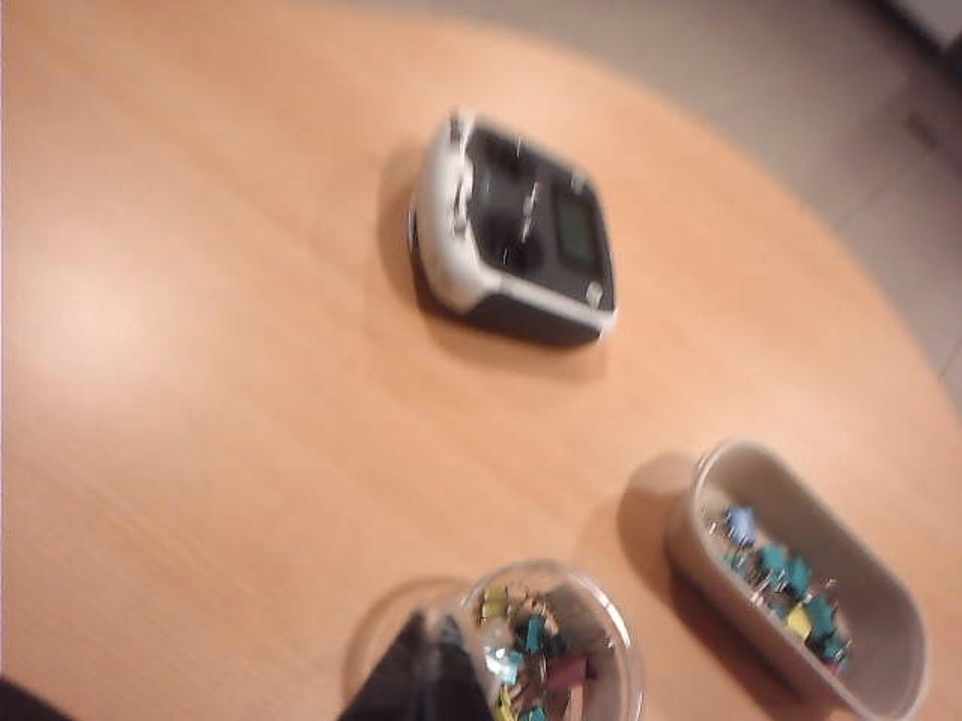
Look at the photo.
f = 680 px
[INFO] finger-to-jar at (555,651) gap (inches): 11.3
